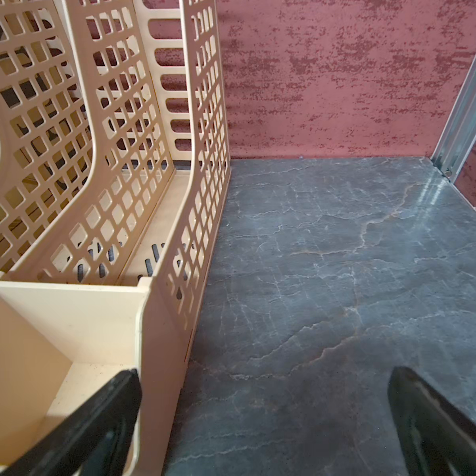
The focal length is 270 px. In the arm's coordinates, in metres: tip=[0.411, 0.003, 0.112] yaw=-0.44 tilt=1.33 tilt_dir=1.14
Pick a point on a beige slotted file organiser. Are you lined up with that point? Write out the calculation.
Beige slotted file organiser: at (2, 348)
Spot straight below the gripper: (267, 464)
Error right in the picture ≈ -0.142 m
Error up in the picture ≈ 0.032 m
Picture right, in the arm's axes = (cos(yaw), sin(yaw)) = (cos(-0.44), sin(-0.44)) = (0.905, -0.426)
Picture up, in the arm's axes = (-sin(yaw), cos(yaw)) = (0.426, 0.905)
Move = error right × picture right + error up × picture up = -0.142 × (0.905, -0.426) + 0.032 × (0.426, 0.905) = (-0.115, 0.089) m
Goal = tip + move = (0.411, 0.003) + (-0.115, 0.089) = (0.296, 0.092) m
Length of the move = √((-0.115)² + 0.089²) = 0.145 m
Lined up (within 0.02 m)? 0.145 ≥ 0.02, so no
